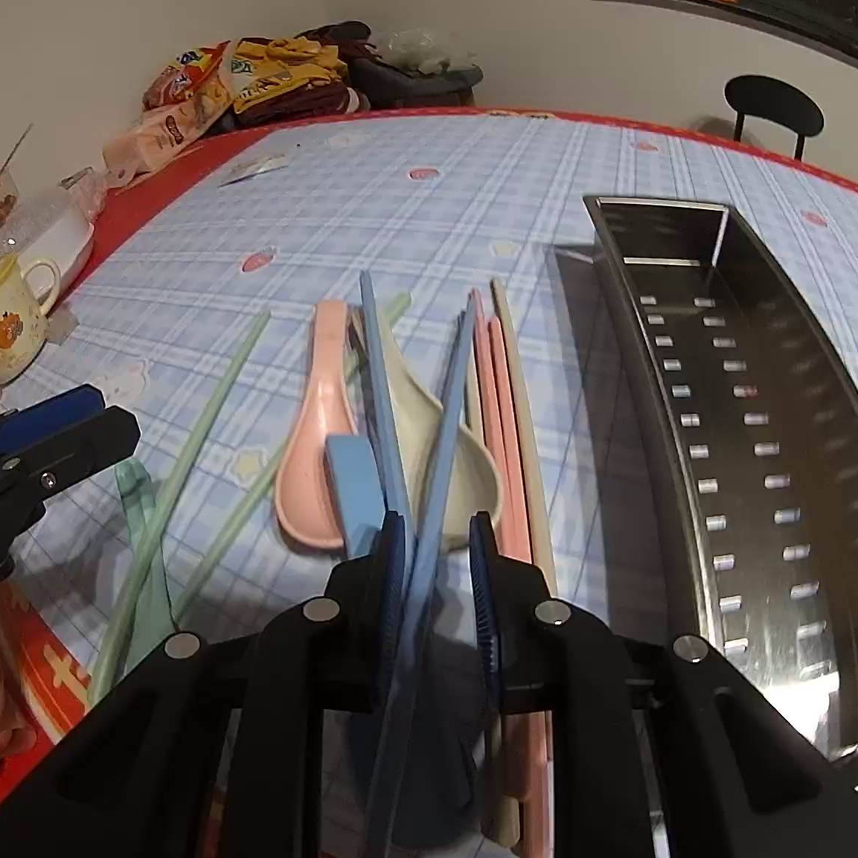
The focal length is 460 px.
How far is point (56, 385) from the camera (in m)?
0.256
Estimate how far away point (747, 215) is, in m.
0.274
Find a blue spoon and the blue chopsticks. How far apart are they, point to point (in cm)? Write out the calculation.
Blue spoon: at (355, 492), depth ~ 15.0 cm
Blue chopsticks: at (446, 447), depth ~ 15.9 cm
Gap across the image ~ 3.4 cm
Depth gap = 15.9 - 15.0 = 0.9 cm
Total distance = sqrt(gap across the image**2 + depth gap**2) = sqrt(3.4**2 + 0.9**2) = 3.5 cm
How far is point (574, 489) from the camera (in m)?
0.163
